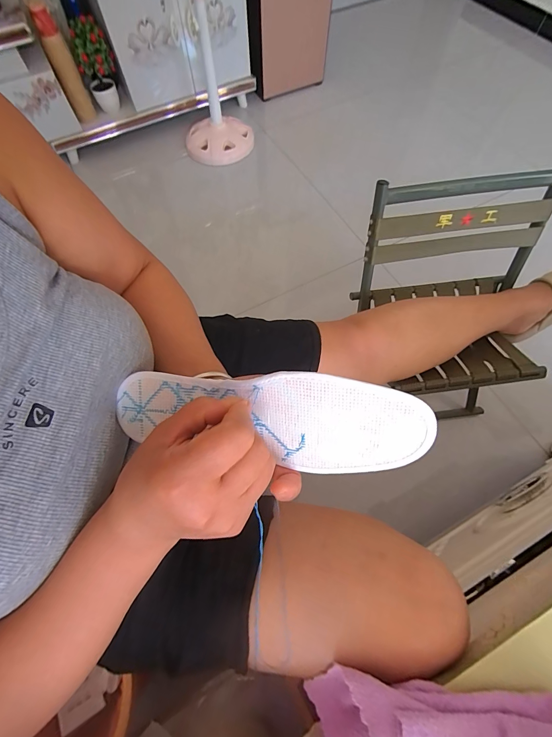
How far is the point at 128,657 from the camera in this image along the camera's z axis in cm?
33.1

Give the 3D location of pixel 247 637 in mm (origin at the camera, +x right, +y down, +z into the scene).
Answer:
(-28, 258, 304)

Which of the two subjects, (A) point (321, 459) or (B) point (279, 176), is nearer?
(A) point (321, 459)

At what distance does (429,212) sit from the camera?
566 mm

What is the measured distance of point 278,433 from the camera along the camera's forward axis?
25.1 centimetres

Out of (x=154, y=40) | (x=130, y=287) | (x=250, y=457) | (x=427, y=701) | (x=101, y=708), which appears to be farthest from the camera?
(x=154, y=40)

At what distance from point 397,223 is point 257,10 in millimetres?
1151

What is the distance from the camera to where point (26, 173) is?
0.699 feet

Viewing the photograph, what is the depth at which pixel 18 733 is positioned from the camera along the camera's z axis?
207 mm

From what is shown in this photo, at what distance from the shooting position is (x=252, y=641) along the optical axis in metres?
0.298

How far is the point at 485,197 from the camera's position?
56.9 cm

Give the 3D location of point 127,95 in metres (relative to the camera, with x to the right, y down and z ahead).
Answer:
(-0.571, -1.045, 1.199)

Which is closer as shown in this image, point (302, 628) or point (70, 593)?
point (70, 593)

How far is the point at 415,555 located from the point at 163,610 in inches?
10.34

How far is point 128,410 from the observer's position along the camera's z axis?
10.92 inches

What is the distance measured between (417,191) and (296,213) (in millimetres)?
1065

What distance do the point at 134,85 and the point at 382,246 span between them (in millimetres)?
1239

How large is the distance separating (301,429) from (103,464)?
0.159 metres

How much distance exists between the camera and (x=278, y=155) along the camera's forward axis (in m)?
1.307

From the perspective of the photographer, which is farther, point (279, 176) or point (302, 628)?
point (279, 176)

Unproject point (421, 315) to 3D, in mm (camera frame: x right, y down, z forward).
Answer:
(267, -98, 595)

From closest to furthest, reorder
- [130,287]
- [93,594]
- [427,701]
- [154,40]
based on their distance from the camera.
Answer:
[93,594]
[427,701]
[130,287]
[154,40]

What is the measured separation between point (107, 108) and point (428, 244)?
53.61 inches
